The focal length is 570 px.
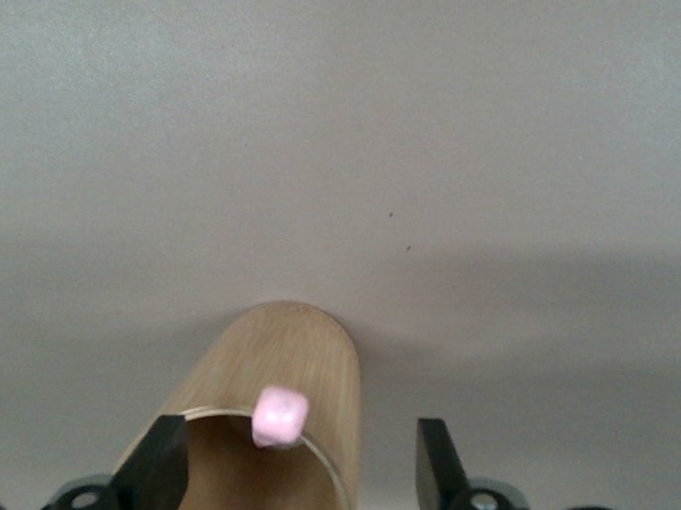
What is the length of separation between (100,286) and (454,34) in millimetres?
220

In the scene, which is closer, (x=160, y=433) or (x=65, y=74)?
(x=160, y=433)

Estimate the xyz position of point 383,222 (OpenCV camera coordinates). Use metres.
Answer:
(0.022, -0.017, 0.286)

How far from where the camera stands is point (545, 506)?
0.311 meters

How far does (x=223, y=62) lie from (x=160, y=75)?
32mm

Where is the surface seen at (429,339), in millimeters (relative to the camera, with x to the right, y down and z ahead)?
(46, 44, 296)

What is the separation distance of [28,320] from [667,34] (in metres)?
0.353

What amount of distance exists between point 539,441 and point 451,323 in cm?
8.2

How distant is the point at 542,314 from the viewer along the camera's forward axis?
0.956 feet

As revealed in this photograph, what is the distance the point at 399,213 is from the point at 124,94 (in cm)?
14.9

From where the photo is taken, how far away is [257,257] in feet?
0.956

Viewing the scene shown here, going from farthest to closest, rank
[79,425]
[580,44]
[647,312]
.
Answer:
[79,425] → [647,312] → [580,44]

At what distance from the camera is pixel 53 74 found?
0.913 feet

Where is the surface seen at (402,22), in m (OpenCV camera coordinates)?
(0.030, -0.111, 0.267)

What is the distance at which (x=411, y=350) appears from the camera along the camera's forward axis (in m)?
0.298

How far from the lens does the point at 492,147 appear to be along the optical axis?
0.277m

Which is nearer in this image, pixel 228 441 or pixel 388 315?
pixel 228 441

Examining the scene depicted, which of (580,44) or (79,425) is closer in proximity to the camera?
(580,44)

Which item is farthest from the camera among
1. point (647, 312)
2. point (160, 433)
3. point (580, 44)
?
point (647, 312)

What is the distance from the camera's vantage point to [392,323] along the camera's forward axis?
29.5 centimetres

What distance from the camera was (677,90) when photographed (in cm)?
26.9

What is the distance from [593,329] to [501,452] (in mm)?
82

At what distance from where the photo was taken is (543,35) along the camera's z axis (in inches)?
10.48
